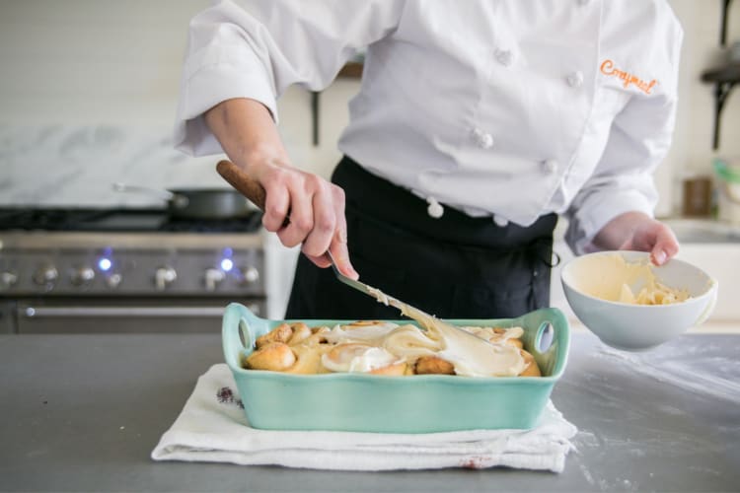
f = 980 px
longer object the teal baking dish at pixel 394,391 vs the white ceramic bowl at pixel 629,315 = teal baking dish
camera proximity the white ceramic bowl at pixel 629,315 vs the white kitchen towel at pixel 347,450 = white kitchen towel
